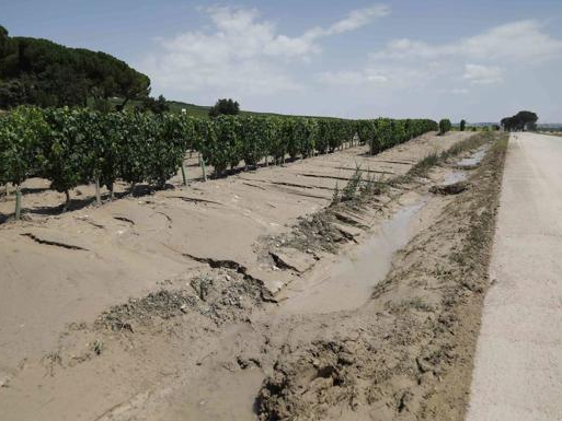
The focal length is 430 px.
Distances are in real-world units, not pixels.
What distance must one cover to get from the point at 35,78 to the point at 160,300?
42.4m

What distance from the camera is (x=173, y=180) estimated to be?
56.6 feet

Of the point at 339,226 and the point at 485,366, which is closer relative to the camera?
the point at 485,366

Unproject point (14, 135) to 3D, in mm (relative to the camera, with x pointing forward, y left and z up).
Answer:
(9564, 6095, 1731)

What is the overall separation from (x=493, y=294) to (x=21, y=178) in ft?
35.4

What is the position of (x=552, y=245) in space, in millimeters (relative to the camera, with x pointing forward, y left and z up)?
(8693, -5318, -688)

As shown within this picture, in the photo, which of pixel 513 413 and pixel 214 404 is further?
pixel 214 404

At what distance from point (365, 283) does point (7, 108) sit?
130 feet

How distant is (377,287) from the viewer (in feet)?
26.7

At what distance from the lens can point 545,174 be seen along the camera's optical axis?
1892cm

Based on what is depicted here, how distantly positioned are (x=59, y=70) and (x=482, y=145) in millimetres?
44101

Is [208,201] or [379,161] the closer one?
[208,201]

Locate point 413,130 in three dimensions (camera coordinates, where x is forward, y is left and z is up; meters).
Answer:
(53.14, -16.09, 9.73)

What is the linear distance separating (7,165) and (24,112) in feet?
8.74

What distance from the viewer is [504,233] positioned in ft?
31.9

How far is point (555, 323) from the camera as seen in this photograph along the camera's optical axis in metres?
5.67

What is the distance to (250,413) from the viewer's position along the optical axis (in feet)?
15.2

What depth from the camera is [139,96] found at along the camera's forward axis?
52.6 m

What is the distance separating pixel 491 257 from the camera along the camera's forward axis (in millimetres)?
8195

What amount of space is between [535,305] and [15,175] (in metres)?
11.0

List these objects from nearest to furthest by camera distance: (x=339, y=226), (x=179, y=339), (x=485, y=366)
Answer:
(x=485, y=366) → (x=179, y=339) → (x=339, y=226)

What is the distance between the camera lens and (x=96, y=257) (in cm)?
744

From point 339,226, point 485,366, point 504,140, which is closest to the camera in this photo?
point 485,366
